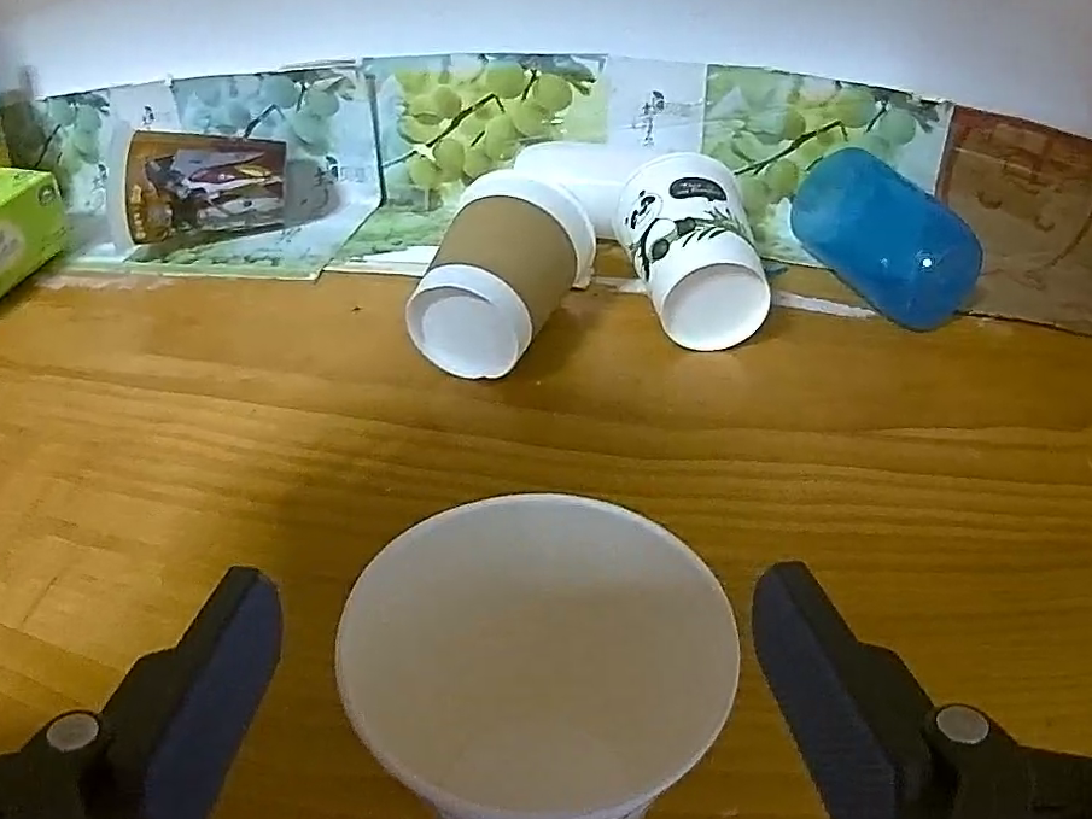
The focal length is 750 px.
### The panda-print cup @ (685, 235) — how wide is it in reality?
5.7 cm.

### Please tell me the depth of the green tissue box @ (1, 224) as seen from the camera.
39.0 cm.

